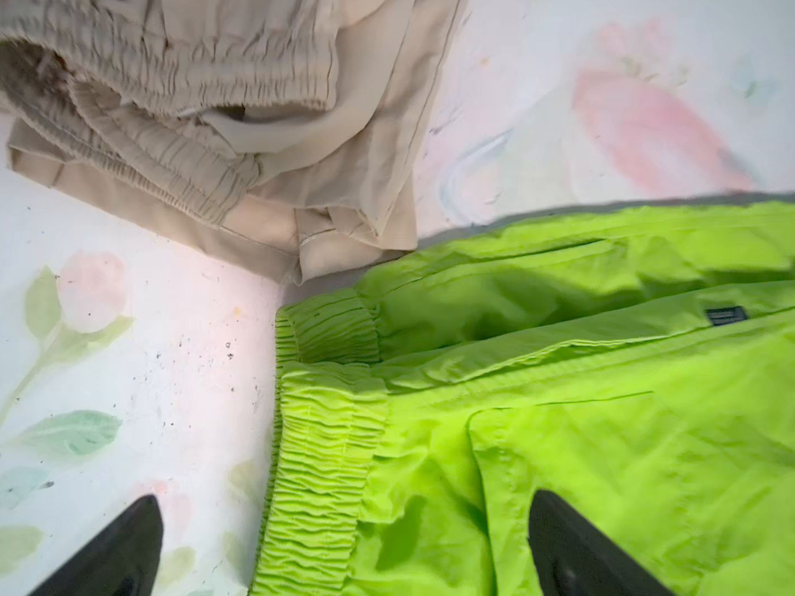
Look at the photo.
**Question:** Figure out whether the beige shorts near (228, 73) lies left or right of the hand.
**Answer:** Left

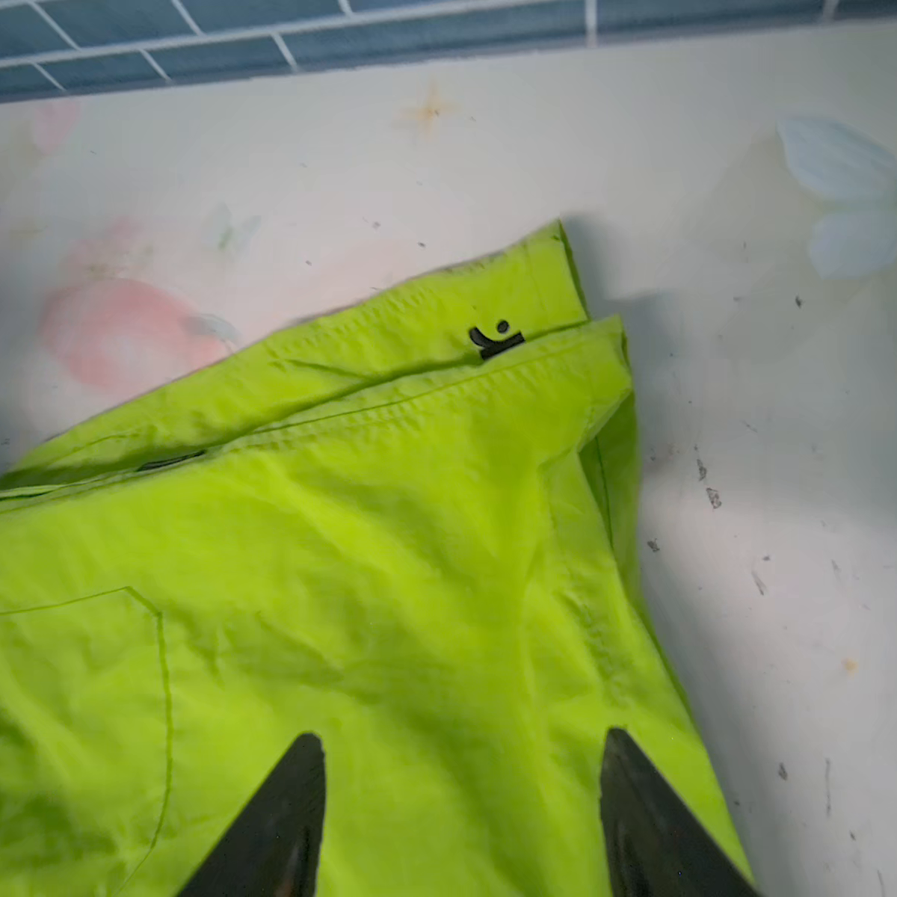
**Question:** Figure out whether the small dark logo near (495, 339) lies left or right of the hand.
**Answer:** Right

